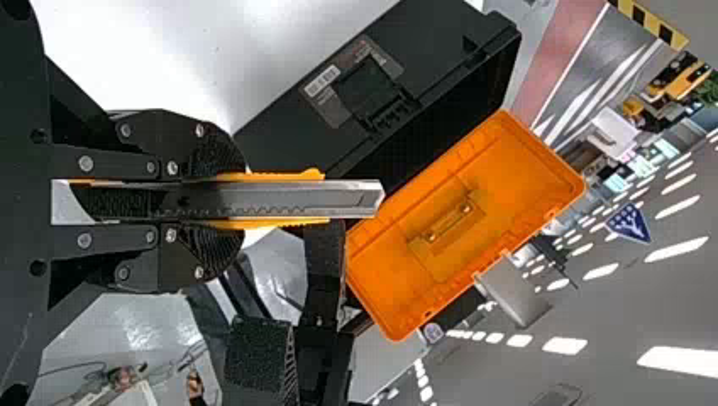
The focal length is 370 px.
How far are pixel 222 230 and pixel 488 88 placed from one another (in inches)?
18.55

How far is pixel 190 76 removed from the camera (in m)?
0.370

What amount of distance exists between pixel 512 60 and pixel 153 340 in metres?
3.239

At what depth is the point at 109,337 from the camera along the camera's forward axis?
7.836 ft

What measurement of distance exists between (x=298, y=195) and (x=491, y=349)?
7144 millimetres

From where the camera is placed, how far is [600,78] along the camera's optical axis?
16.492ft

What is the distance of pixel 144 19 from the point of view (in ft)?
0.996

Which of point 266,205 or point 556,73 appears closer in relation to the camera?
point 266,205

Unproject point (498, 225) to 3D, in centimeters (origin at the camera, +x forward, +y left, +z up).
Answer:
(55.0, -20.9, -3.7)

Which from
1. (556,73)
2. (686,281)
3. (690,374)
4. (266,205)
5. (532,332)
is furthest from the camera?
(532,332)

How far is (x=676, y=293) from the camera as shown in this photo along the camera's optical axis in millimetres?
3993

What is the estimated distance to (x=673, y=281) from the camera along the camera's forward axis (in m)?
4.248

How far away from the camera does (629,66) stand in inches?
219.55

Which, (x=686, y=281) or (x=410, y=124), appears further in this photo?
(x=686, y=281)

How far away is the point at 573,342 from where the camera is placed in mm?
4760

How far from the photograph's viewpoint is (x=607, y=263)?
238.92 inches

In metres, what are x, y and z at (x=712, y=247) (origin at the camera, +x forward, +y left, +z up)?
(4.267, -4.130, -0.545)

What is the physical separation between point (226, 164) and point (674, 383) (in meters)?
4.063

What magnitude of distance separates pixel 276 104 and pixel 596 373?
4666 mm

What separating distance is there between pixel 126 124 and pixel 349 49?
0.381 m

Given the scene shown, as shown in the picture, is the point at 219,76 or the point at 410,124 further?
the point at 410,124

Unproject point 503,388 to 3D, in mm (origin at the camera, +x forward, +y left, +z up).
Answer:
(4963, -1967, -2550)

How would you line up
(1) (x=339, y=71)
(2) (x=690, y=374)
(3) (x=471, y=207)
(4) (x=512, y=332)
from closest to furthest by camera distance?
(1) (x=339, y=71) → (3) (x=471, y=207) → (2) (x=690, y=374) → (4) (x=512, y=332)
